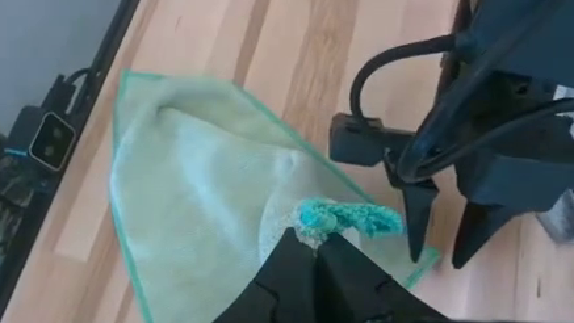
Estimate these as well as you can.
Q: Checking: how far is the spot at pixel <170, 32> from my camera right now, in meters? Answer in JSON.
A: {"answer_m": 0.440}
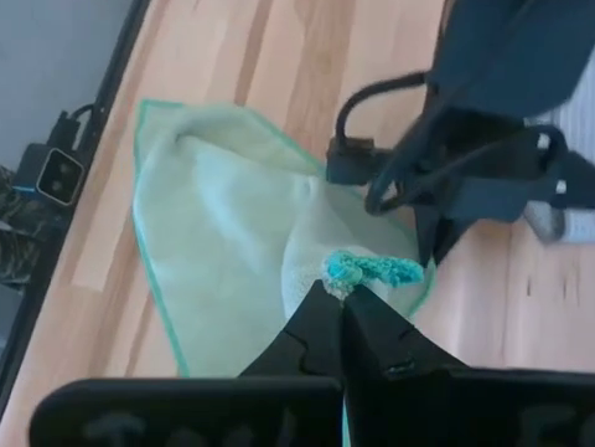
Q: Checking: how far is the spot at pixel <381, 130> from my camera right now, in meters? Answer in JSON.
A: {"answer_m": 0.378}
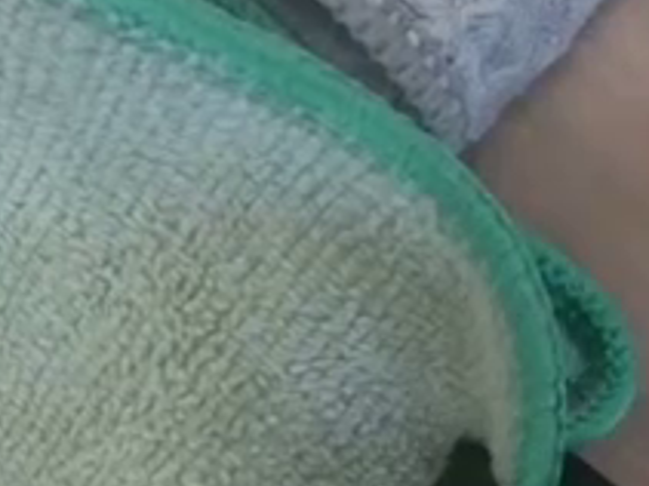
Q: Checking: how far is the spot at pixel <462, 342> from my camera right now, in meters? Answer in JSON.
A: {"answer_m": 0.101}
